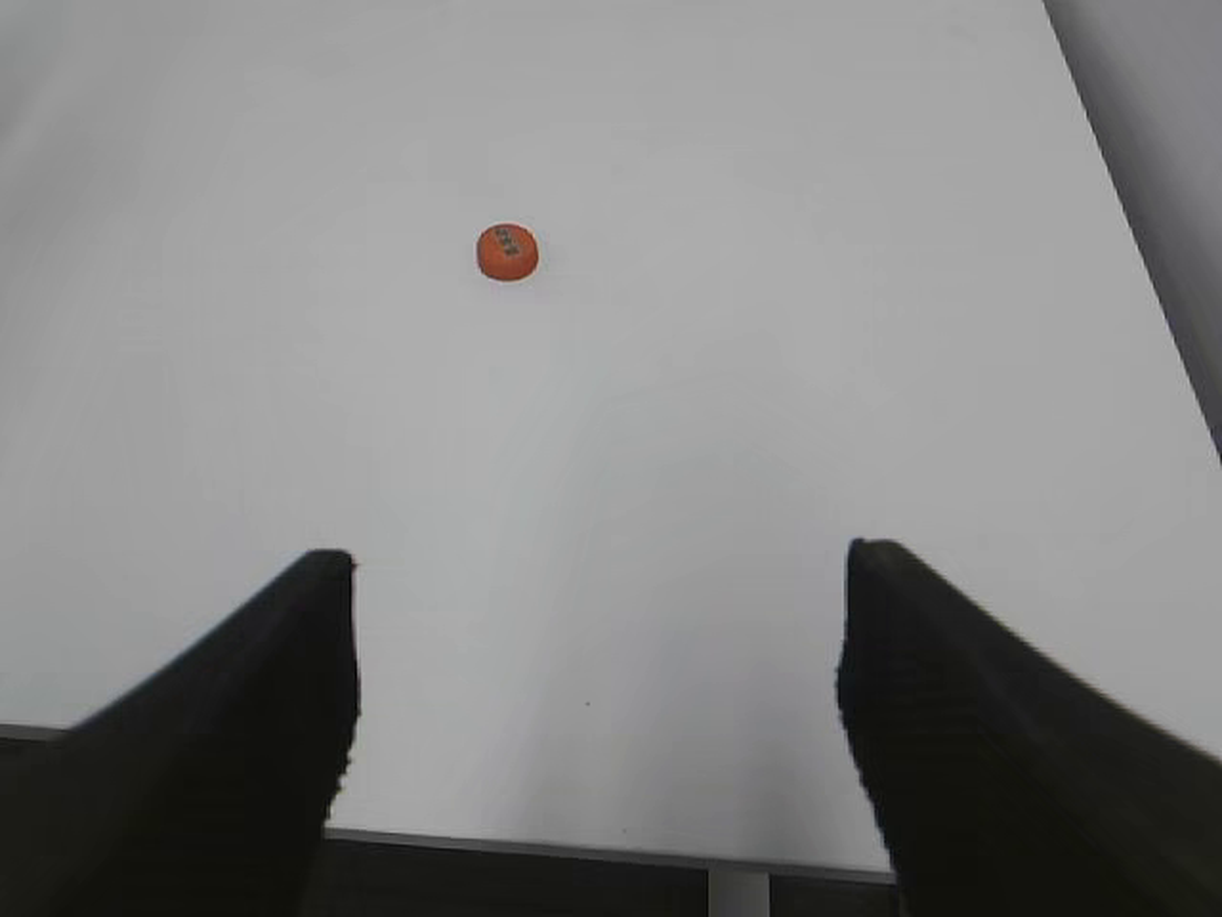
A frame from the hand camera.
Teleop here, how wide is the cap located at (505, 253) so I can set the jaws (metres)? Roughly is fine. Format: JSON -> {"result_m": 0.03}
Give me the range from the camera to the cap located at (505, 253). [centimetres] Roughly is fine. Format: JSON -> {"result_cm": 46}
